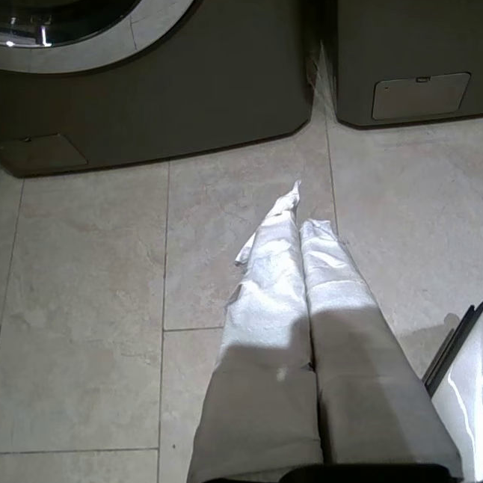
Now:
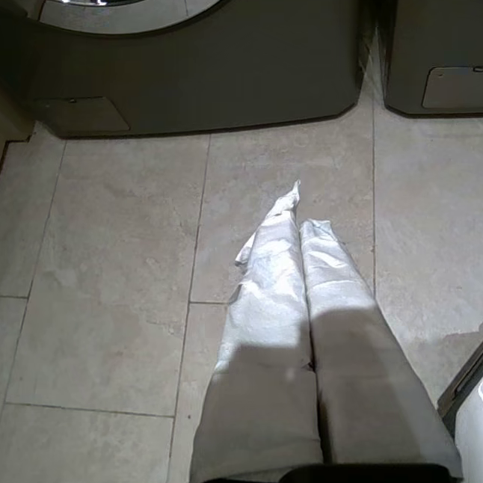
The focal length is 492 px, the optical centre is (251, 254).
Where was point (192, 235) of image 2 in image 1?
[160, 264]
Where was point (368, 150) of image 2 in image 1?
[325, 164]
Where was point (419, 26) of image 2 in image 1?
[361, 44]
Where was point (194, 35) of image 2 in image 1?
[144, 68]
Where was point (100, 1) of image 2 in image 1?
[45, 43]
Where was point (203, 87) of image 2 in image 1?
[157, 116]
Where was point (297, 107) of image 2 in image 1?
[252, 128]
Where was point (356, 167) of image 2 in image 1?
[315, 182]
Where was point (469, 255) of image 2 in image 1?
[432, 257]
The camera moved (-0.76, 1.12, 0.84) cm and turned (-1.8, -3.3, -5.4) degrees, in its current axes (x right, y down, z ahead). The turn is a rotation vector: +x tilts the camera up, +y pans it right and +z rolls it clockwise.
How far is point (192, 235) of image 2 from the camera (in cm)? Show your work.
In image 1: (160, 264)
Lens distortion: small
Without the rotation = (160, 264) rotated by (1.8, 3.3, 5.4) degrees = (189, 241)
Shift in y = 241 - 235 = 6 px, too small to triangulate
Depth by eye: about 99.3 cm
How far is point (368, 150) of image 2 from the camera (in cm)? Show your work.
In image 1: (325, 164)
Lens distortion: small
Without the rotation = (325, 164) rotated by (1.8, 3.3, 5.4) degrees = (364, 156)
Shift in y = 156 - 150 = 6 px, too small to triangulate
Depth by eye: about 98.6 cm
